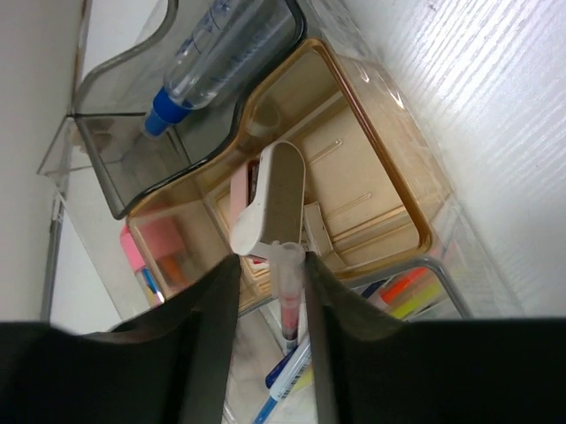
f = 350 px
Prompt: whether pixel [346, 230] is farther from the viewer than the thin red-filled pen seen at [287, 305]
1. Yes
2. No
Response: 1

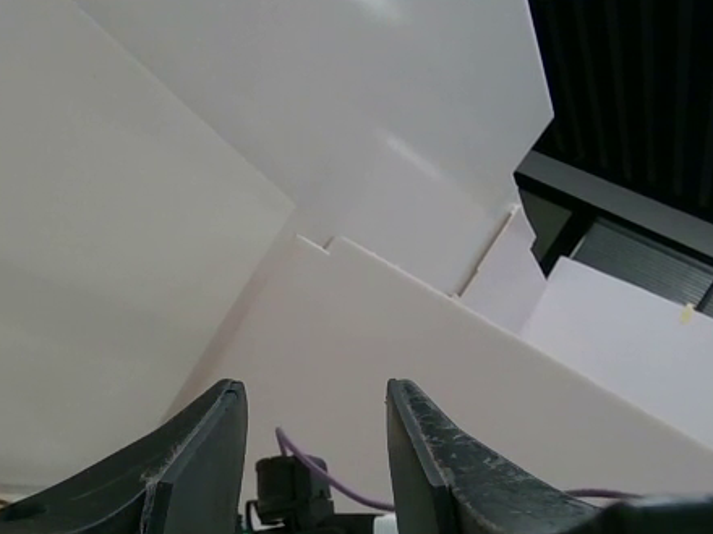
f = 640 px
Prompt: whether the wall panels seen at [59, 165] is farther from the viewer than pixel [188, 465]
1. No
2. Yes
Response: 2

